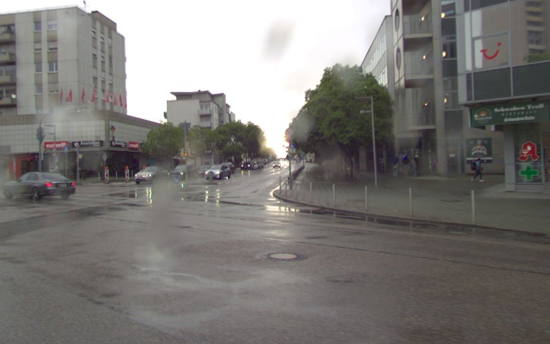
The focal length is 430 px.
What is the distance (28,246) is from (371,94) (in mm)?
43003

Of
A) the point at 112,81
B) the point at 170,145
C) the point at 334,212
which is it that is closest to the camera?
the point at 334,212

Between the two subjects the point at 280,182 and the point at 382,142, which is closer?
the point at 280,182

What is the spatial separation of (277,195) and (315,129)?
13268 millimetres

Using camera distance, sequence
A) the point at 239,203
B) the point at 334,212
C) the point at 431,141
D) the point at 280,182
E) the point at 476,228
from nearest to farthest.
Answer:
the point at 476,228 → the point at 334,212 → the point at 239,203 → the point at 280,182 → the point at 431,141

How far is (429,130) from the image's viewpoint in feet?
127

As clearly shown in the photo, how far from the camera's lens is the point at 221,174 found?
46468 mm

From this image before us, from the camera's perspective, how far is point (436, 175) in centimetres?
3892

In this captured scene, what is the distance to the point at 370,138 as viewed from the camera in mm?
36524

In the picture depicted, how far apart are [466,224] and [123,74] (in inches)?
2746

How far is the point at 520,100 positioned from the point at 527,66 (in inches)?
61.1

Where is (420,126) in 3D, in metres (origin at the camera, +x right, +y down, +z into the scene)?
(15.28, -4.68, 47.05)

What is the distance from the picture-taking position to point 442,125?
38225mm

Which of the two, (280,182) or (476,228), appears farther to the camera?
(280,182)

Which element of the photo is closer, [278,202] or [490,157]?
[278,202]

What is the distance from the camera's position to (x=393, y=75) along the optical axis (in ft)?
155

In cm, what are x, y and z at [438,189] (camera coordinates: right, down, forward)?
(1024, 101, 2842)

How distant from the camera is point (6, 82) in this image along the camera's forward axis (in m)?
58.4

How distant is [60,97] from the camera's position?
193 ft

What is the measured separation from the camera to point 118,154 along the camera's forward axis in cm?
5899

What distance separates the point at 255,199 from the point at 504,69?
13.7m

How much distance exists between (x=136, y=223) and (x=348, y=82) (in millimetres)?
29784

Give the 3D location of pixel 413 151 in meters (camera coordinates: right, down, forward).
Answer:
(13.91, -2.04, 45.01)
